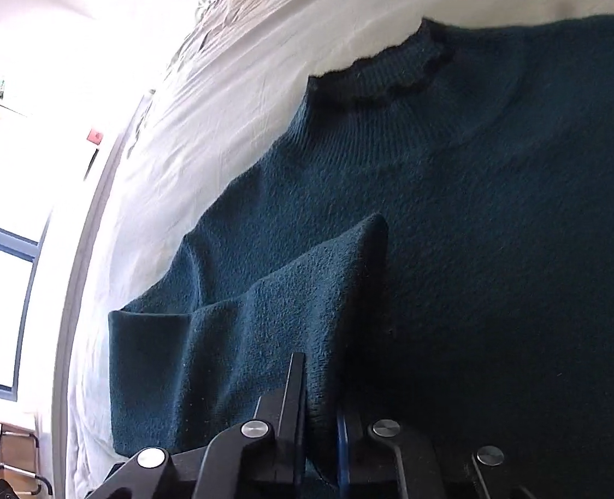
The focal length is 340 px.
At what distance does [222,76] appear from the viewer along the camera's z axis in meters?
0.40

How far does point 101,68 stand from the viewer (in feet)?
5.42

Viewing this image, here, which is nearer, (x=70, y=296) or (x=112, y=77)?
(x=70, y=296)

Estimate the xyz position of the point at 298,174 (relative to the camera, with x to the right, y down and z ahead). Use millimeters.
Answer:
(-5, -44, 194)

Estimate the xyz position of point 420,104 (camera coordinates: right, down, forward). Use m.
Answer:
(0.055, -0.073, 0.151)

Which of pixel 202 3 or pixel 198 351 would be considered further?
pixel 202 3

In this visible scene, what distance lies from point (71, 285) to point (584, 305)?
4.978ft

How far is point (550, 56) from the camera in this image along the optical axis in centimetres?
10.7

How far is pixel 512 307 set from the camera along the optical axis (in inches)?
3.75

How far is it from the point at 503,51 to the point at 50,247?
255.6 centimetres

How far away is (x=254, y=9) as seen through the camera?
46.1 centimetres

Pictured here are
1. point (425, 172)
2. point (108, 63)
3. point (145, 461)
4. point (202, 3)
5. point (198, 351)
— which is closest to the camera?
point (145, 461)

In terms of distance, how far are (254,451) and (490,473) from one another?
0.05m

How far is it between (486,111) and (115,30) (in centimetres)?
239.2

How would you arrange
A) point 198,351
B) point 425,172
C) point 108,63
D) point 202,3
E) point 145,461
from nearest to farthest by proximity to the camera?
point 145,461
point 425,172
point 198,351
point 202,3
point 108,63

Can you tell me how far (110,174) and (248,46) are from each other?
1.33 meters

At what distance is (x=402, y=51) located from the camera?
0.17 m

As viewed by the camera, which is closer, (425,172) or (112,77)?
(425,172)

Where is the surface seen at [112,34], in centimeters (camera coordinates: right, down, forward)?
(-125.7, -142.2, 159.5)

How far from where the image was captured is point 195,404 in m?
0.17

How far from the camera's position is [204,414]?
164 mm

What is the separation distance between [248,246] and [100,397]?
0.35m

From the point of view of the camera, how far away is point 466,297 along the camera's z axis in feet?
0.35
